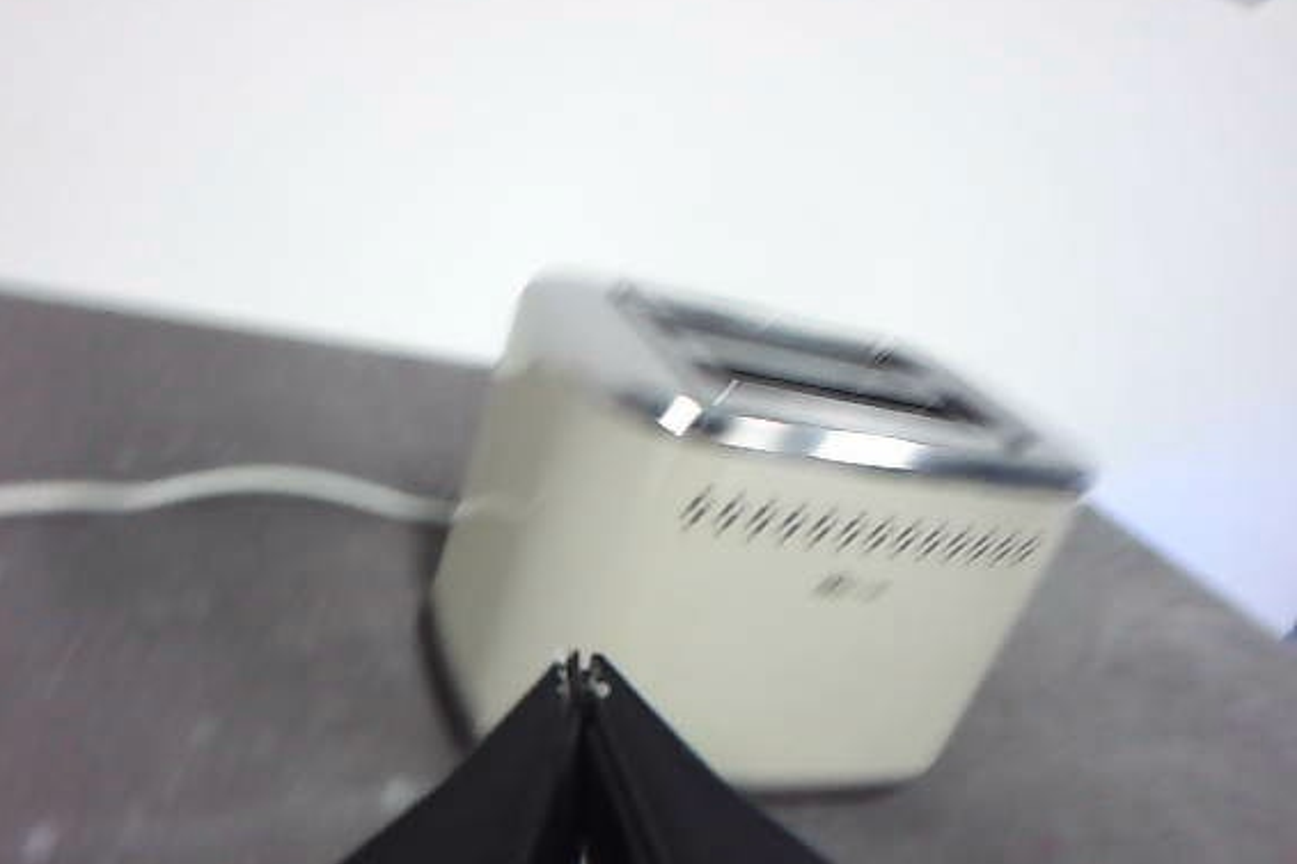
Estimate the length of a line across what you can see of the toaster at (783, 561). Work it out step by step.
Real span ~ 24.5 cm
Opposite edges: (467, 484), (1014, 618)
Span in the image = sqrt((1014 - 467)**2 + (618 - 484)**2) = 563 px
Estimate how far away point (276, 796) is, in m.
0.388
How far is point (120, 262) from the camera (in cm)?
74.2
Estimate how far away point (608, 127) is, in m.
0.816
